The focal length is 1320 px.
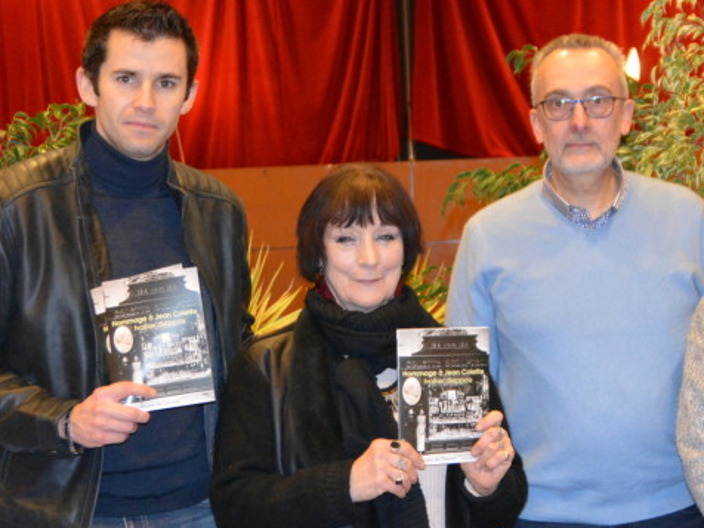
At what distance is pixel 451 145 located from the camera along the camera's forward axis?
31.1 ft

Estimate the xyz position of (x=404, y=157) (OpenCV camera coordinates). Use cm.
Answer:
(39, -78, 966)

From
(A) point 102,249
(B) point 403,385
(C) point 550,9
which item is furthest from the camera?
(C) point 550,9

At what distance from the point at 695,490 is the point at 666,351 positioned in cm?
30

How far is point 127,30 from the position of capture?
8.02 feet

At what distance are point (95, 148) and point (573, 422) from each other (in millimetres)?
1060

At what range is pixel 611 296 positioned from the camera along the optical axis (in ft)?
8.62

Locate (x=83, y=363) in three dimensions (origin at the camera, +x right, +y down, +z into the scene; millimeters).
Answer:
(-488, 182, 2455)

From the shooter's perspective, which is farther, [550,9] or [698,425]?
[550,9]

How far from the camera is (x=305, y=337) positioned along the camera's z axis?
7.44ft

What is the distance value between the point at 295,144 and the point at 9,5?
225cm

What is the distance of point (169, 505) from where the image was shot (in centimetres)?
245

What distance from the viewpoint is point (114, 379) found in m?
2.29

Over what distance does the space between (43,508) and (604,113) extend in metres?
1.33

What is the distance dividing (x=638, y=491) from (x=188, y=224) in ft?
3.37

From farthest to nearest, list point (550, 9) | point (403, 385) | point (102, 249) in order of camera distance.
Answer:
point (550, 9) → point (102, 249) → point (403, 385)

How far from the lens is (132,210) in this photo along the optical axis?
254 centimetres

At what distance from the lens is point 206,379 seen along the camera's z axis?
232 centimetres

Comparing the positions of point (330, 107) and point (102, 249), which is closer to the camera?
point (102, 249)

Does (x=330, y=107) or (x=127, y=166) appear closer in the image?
(x=127, y=166)

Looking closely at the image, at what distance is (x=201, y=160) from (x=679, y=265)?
23.9ft

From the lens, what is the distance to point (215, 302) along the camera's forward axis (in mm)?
2534

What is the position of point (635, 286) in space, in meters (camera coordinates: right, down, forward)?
(0.57, 0.04, 2.63)
